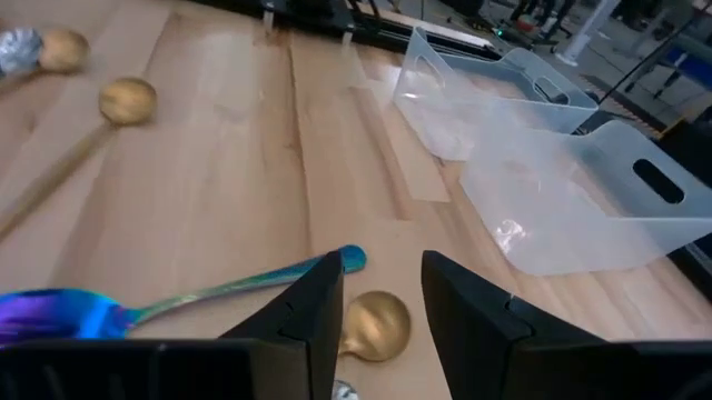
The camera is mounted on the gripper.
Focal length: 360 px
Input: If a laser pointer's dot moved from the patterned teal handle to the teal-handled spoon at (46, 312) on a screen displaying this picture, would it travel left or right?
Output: left
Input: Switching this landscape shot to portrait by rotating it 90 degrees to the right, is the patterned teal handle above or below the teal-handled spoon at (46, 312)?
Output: below
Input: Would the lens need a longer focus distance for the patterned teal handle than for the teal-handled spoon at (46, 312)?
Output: yes
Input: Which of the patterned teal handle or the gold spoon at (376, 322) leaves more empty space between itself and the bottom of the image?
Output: the patterned teal handle
